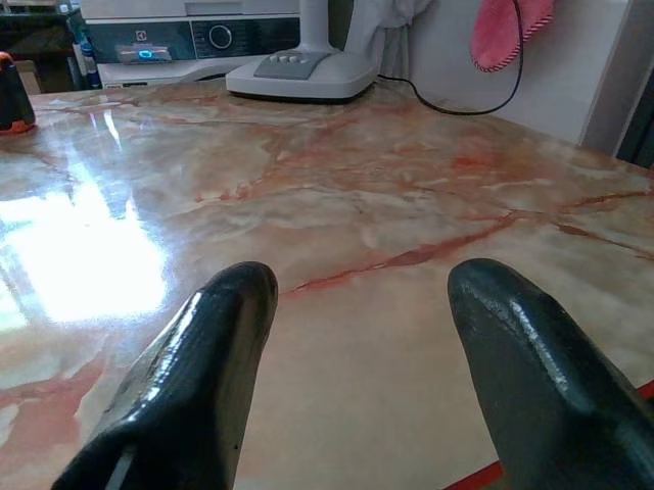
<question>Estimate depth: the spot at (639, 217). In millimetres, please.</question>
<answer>Around 324 mm.</answer>
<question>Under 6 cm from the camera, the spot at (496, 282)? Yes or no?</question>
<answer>no</answer>
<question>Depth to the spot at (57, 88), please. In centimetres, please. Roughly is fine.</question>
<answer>I'd say 89 cm.</answer>
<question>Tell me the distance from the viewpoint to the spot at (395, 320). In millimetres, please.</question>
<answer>232 mm from the camera.</answer>
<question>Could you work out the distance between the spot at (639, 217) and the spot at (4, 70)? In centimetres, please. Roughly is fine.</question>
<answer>That's roughly 68 cm.</answer>
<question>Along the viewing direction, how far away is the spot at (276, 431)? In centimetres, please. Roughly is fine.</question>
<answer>18 cm or so.</answer>
